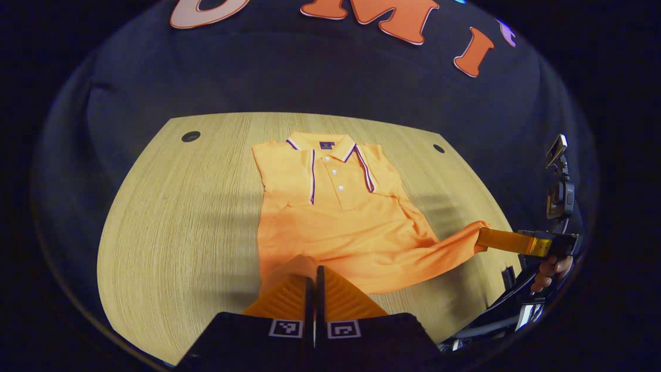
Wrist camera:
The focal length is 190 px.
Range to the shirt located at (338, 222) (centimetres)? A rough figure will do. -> It's roughly 31 cm from the lens.
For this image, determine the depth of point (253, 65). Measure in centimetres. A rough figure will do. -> Close to 41 cm.
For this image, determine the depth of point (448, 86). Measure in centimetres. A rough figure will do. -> Roughly 50 cm.
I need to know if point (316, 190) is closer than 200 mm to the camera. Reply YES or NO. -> NO
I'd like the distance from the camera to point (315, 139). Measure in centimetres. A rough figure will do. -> Depth: 49 cm.
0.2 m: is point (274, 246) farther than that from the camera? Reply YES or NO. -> YES
